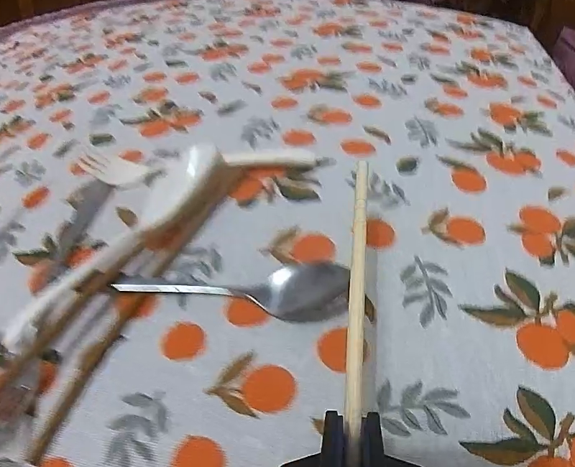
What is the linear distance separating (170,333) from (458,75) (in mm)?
333

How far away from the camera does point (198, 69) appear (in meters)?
0.383

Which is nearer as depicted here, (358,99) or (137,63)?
(358,99)

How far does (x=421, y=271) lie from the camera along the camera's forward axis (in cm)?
20.3

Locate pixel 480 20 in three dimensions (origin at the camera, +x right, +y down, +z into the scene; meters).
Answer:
(0.248, -0.308, 0.522)

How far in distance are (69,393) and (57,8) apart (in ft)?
5.116

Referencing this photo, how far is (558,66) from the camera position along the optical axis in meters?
0.637

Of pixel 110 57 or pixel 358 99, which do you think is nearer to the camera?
pixel 358 99

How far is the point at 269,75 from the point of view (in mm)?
363

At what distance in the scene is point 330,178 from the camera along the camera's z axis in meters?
0.255

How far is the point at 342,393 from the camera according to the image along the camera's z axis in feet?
0.529

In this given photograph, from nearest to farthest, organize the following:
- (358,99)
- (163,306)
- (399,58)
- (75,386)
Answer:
(75,386) → (163,306) → (358,99) → (399,58)

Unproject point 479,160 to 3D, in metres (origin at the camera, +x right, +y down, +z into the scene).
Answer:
(0.123, -0.052, 0.269)

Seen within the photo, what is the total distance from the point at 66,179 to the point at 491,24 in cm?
53.7

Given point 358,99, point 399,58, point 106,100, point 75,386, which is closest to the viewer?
point 75,386

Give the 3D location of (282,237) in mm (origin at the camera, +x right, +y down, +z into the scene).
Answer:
(-3, 2, 222)

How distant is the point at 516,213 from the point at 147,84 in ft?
1.035

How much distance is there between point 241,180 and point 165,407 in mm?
139

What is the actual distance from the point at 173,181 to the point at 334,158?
97mm

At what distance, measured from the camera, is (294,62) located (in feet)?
1.257

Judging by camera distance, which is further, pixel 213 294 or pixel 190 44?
pixel 190 44

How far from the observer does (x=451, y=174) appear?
257mm

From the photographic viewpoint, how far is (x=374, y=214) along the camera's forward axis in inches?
9.15
